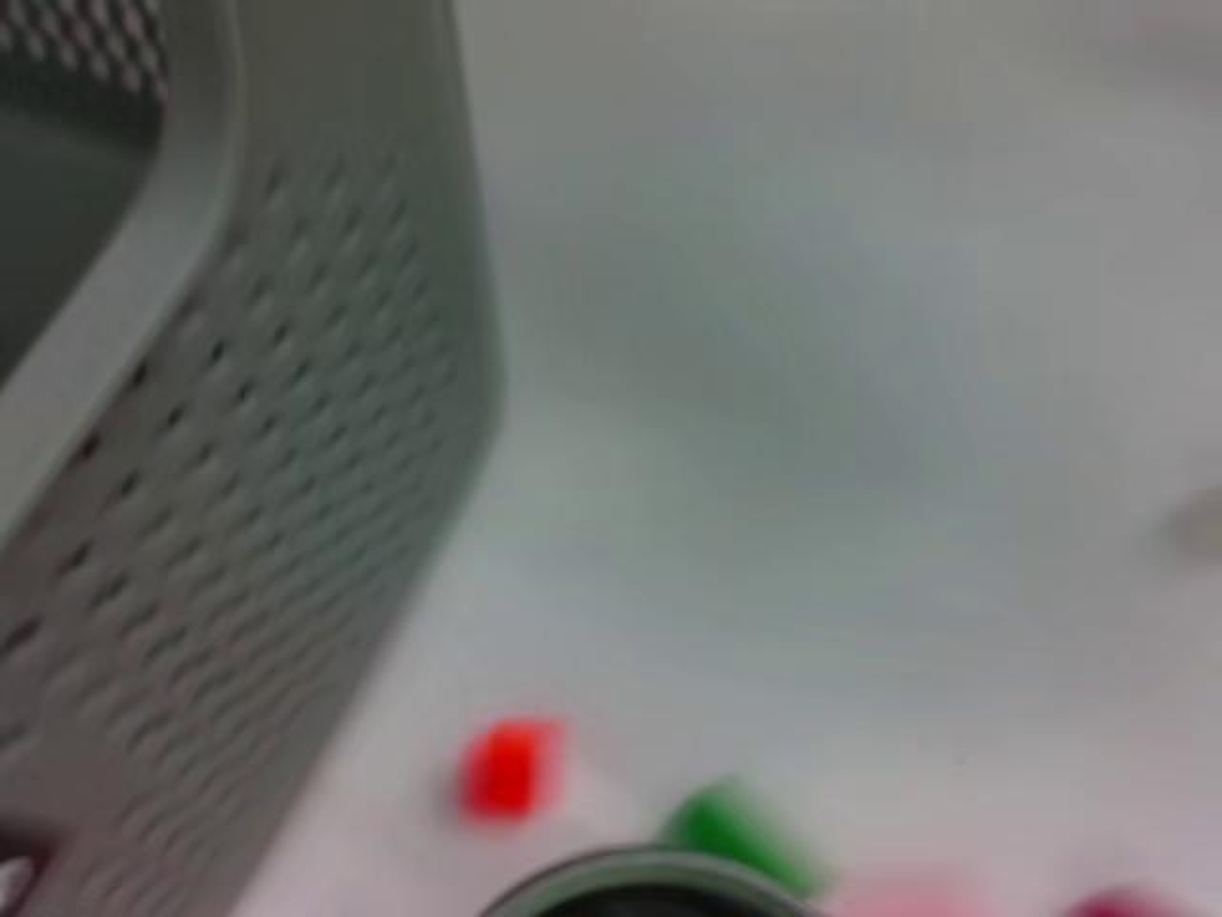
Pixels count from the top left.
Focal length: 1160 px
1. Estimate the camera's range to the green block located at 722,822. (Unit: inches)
10.5 inches
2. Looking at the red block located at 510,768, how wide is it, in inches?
0.9 inches
